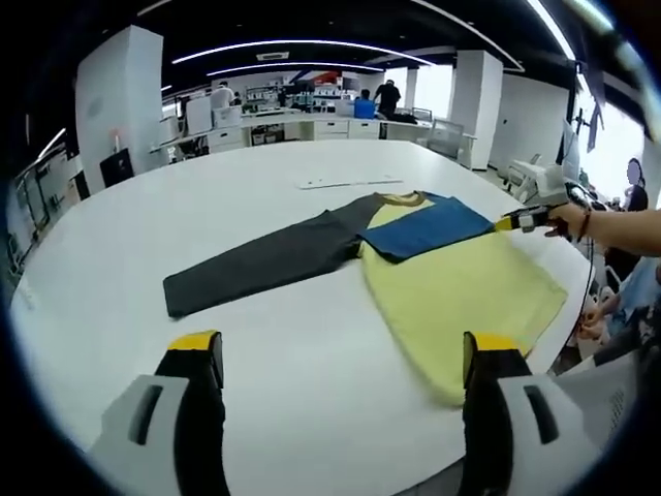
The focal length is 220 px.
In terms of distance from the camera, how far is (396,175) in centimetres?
63.8

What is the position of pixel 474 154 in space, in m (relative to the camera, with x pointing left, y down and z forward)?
(-2.698, -1.794, 3.517)

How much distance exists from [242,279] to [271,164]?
52.4 centimetres

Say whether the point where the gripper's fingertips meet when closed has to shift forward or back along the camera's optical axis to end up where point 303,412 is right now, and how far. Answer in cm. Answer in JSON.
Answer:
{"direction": "forward", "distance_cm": 2.6}

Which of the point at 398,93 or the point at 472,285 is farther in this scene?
the point at 398,93

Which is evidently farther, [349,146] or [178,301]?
[349,146]

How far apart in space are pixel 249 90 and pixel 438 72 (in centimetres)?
559.3

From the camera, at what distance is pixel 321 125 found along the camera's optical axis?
2.117m

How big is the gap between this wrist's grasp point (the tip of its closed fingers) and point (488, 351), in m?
0.086

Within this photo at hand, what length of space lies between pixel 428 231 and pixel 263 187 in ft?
1.329

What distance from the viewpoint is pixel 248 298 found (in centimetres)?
25.3

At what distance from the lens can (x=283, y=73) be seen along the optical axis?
520.4 cm

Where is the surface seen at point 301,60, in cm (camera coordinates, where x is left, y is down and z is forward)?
(121.6, -568.0, 490.8)

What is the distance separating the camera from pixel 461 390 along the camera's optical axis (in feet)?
0.529

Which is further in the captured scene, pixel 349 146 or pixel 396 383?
pixel 349 146

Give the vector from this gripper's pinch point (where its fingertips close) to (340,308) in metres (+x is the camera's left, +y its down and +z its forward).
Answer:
(-0.003, 0.026, 0.127)

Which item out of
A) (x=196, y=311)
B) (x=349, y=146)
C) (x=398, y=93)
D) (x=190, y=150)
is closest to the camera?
(x=196, y=311)

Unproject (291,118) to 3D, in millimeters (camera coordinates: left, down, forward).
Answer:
(568, -1467, 2210)

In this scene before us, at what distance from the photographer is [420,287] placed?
0.278 metres

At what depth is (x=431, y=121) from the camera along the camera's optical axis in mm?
3732

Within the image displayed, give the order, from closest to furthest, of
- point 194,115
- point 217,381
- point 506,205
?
point 217,381, point 506,205, point 194,115

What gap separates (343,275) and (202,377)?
0.793ft

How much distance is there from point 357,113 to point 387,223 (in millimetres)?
2510

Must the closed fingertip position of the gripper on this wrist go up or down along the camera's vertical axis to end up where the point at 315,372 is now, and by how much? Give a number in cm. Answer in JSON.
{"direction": "down", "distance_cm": 7.5}

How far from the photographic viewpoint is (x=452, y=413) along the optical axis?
14.3 centimetres

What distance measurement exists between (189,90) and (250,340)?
7830mm

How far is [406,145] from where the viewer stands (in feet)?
3.507
